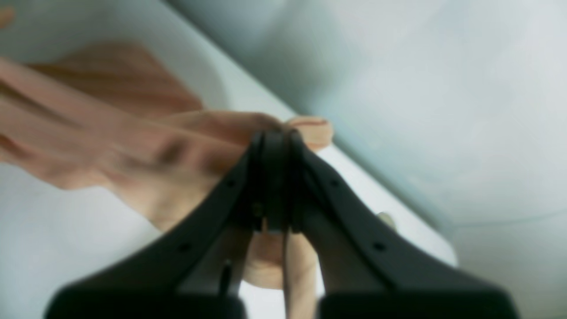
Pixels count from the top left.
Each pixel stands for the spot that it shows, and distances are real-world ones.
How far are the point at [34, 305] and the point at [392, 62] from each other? 600 mm
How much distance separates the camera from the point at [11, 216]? 308 mm
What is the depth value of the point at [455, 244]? 621 mm
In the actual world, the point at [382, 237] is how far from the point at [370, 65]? 412 mm
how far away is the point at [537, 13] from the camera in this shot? 274 mm
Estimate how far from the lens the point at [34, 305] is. 294 mm
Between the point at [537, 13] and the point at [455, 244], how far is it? 540 mm
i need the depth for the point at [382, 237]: 61 mm
